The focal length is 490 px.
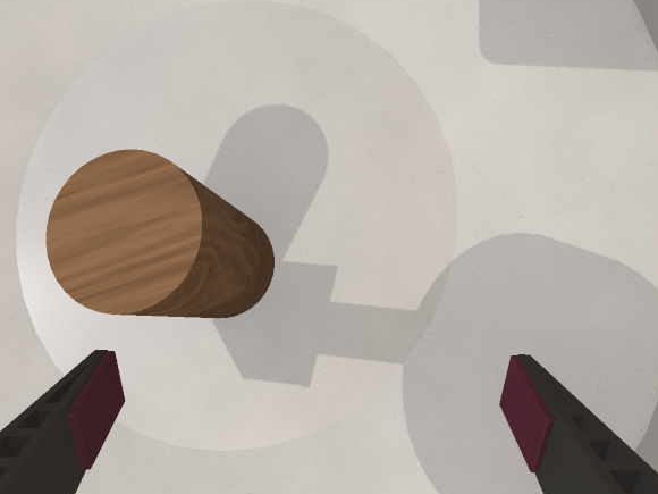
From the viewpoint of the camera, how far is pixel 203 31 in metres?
0.175

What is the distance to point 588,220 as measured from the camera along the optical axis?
13.5 cm

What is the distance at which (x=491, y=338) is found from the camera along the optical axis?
0.140 metres

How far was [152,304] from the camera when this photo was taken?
3.89 inches

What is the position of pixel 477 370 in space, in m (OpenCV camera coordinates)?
(0.042, 0.035, 0.139)

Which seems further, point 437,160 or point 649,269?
point 437,160

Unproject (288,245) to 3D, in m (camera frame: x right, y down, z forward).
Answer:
(-0.013, 0.000, 0.158)

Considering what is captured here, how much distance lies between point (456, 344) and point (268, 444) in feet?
0.214

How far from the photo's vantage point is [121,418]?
6.18 inches

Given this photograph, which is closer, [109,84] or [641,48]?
[641,48]

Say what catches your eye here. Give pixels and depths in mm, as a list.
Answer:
- plate [379, 217]: 155 mm
- cylinder [154, 242]: 101 mm

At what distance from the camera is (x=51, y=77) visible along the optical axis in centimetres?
17.8

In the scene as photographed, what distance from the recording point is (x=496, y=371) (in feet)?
0.449

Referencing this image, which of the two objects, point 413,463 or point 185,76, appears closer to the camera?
point 413,463

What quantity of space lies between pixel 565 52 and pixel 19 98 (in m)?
0.184

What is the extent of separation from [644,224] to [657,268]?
12 mm

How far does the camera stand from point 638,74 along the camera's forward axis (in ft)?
0.437

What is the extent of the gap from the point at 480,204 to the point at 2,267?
6.42 inches
